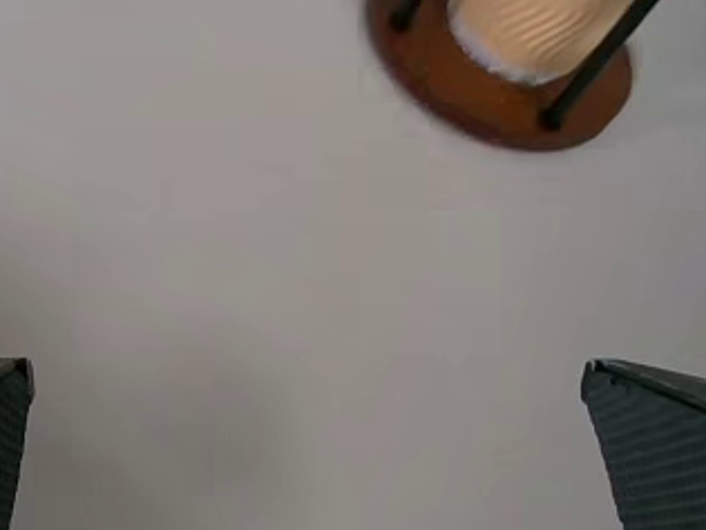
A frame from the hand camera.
Quick one: depth of the point at [430, 65]?
(A) 511mm
(B) 780mm
(C) 335mm
(D) 220mm
Answer: (C)
Measure the point at [459, 39] to the point at [628, 135], straight line.
(A) 320mm
(B) 155mm
(C) 36mm
(D) 75mm
Answer: (D)
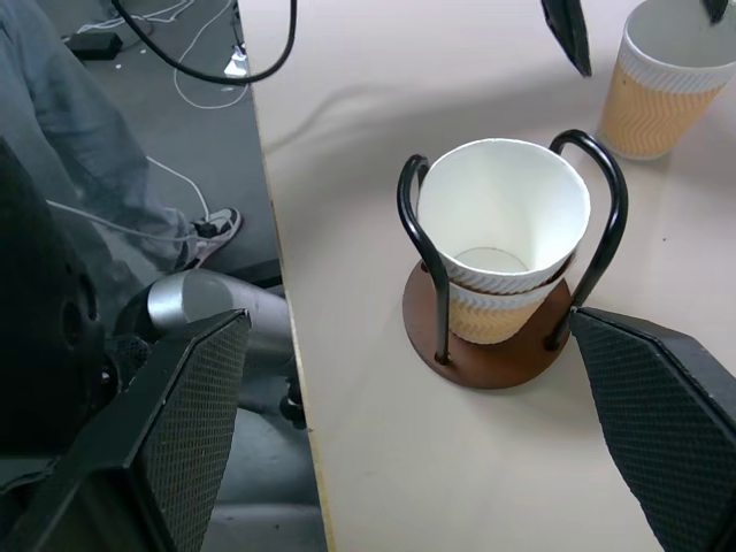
Quick one: depth of the point at [161, 400]?
(A) 64mm
(B) 39mm
Answer: (A)
Measure the point at [93, 316] to the point at [161, 400], straight line.
(A) 48mm
(B) 286mm
(C) 87mm
(D) 157mm
Answer: (B)
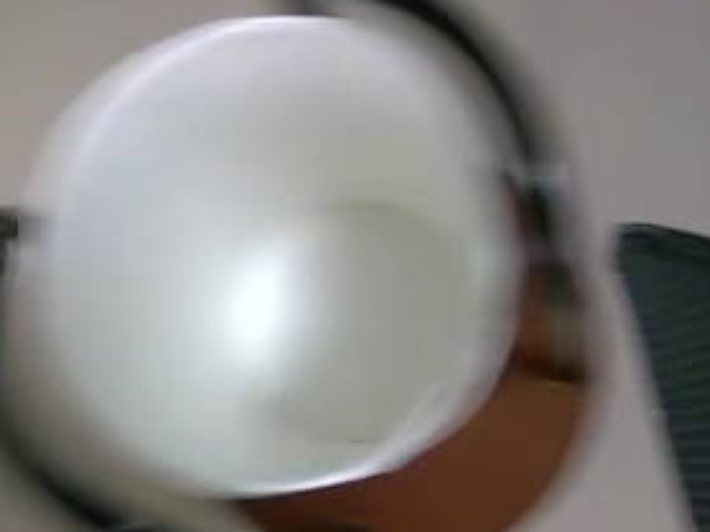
Quick one: depth of the point at [237, 118]?
(A) 362mm
(B) 182mm
Answer: (B)
Measure the point at [645, 273] to the point at [680, 408], straight line. Roughly is fine.
Answer: 14mm.
